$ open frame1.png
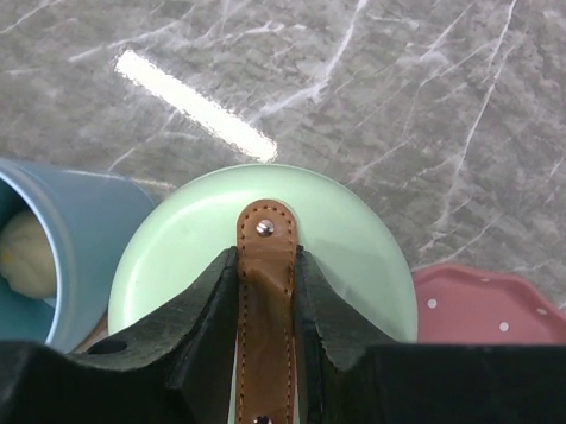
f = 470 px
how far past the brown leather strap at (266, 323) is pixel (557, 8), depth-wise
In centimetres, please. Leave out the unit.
18
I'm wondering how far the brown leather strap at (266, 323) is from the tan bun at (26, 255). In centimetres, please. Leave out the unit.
20
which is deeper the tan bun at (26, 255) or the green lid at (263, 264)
tan bun
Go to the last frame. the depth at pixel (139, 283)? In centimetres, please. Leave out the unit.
16
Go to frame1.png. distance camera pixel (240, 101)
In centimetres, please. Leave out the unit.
33
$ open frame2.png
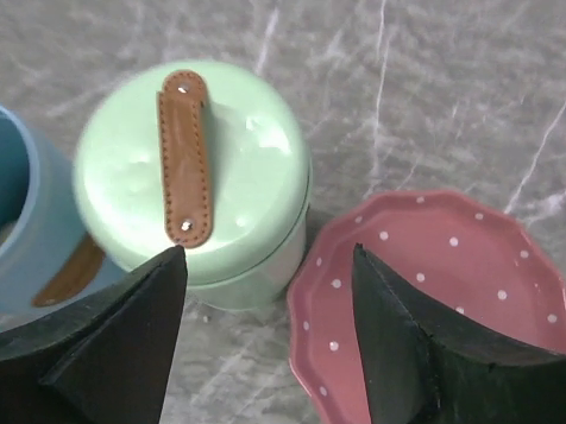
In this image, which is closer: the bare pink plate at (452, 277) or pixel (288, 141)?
pixel (288, 141)
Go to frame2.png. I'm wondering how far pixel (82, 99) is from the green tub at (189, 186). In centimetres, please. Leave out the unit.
27
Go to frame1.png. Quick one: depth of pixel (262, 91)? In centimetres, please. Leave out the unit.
33
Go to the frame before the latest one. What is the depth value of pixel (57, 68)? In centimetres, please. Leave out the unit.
33
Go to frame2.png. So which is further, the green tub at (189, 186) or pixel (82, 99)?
pixel (82, 99)
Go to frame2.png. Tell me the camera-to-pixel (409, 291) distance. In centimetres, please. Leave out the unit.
10
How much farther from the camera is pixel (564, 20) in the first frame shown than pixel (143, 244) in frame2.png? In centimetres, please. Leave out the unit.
13
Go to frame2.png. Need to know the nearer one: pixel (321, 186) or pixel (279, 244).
pixel (279, 244)
